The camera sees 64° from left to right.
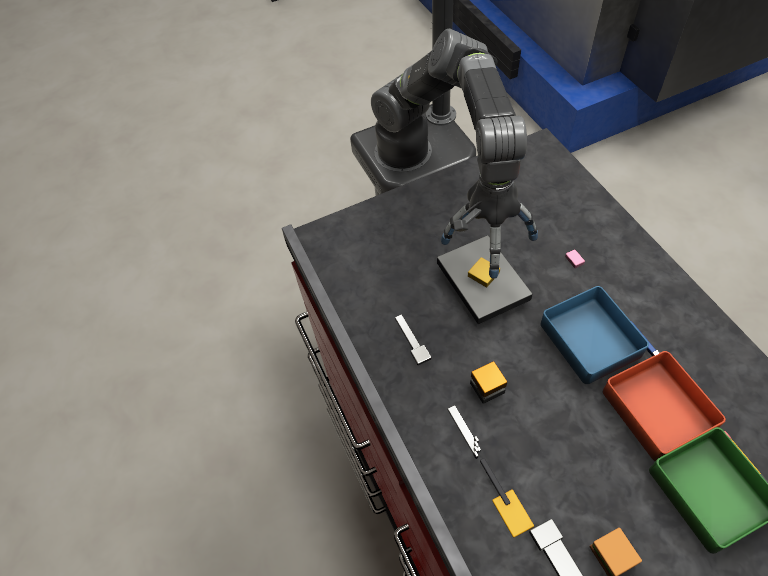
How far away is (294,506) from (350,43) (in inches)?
100.32

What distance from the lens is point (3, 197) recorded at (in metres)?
2.935

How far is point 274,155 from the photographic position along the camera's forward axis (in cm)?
297.4

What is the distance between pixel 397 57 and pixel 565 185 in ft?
7.095

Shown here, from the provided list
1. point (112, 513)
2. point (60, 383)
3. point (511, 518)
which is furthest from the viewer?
point (60, 383)

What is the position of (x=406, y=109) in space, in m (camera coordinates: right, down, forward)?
(0.056, -0.444, 1.515)

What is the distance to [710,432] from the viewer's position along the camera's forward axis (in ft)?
3.499

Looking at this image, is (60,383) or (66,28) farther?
(66,28)

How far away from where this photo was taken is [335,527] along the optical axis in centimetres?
197.6

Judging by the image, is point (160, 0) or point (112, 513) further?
point (160, 0)

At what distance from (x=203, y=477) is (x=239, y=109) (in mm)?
1929

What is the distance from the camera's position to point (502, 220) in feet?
3.586

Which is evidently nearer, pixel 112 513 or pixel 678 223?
pixel 112 513

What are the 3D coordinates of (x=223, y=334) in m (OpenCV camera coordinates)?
(-0.637, 0.185, 2.417)

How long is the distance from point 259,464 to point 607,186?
6.181 feet

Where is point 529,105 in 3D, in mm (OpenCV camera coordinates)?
(710, -890, 2971)

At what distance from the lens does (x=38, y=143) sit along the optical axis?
10.304 feet

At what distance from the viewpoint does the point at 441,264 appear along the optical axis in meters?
1.324

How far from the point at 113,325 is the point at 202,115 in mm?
1275

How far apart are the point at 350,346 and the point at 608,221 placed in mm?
668

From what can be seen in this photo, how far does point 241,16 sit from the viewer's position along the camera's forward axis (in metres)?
3.673

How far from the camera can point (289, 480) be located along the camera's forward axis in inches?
81.59

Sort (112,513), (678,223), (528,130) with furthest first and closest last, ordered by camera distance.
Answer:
(528,130) → (678,223) → (112,513)
